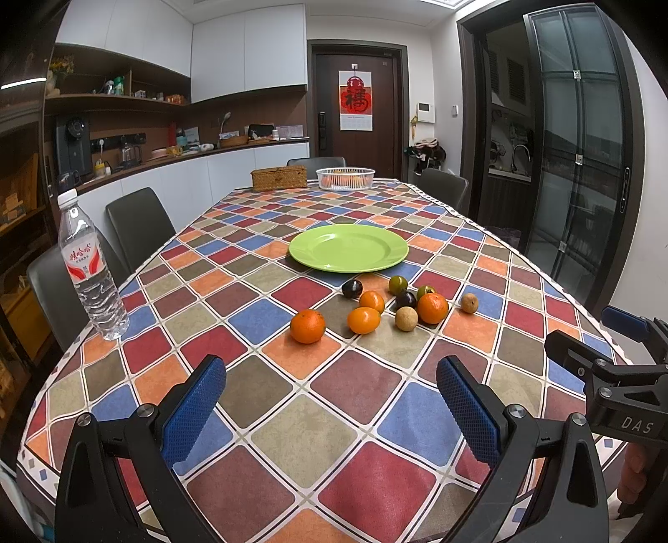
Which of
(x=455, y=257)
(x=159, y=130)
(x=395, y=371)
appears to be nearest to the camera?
(x=395, y=371)

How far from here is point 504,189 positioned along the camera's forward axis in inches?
74.17

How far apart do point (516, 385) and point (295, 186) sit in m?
1.114

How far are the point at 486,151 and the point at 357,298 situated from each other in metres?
2.101

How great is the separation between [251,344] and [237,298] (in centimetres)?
10.7

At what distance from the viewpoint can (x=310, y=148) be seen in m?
2.038

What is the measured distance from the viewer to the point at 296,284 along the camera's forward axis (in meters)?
0.392

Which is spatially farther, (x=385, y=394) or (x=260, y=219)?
(x=260, y=219)

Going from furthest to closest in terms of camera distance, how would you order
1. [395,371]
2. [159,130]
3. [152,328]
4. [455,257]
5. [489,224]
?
[489,224]
[159,130]
[455,257]
[152,328]
[395,371]

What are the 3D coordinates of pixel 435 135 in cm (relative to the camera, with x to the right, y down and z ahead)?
(105.0, -149.4, 212.8)

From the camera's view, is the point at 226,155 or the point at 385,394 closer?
the point at 385,394

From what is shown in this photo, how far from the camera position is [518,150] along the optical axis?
6.889 feet

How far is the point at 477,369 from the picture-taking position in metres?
0.234

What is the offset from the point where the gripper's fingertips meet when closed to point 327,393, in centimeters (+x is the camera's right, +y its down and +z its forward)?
(-0.4, 6.7, 9.5)

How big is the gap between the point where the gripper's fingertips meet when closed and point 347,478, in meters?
0.115

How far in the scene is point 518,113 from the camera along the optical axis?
5.703 ft

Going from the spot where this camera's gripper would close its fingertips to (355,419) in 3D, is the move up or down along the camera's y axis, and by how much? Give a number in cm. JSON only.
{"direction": "down", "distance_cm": 8.2}

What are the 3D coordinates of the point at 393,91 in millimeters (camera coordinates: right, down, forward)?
(647, -1983, 2048)

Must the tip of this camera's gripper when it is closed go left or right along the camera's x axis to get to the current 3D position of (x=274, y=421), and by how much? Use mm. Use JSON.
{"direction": "left", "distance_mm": 50}

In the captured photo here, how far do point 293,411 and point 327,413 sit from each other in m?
0.031

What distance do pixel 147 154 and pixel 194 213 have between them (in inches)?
28.32

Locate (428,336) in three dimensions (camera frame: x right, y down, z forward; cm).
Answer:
(11.5, 6.2, 28.6)

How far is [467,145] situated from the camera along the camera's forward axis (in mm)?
1655

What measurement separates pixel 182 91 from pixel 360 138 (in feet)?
6.001

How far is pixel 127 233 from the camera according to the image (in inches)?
33.00

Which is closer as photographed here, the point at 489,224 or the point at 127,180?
the point at 127,180

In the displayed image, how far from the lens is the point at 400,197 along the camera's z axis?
3.007 feet
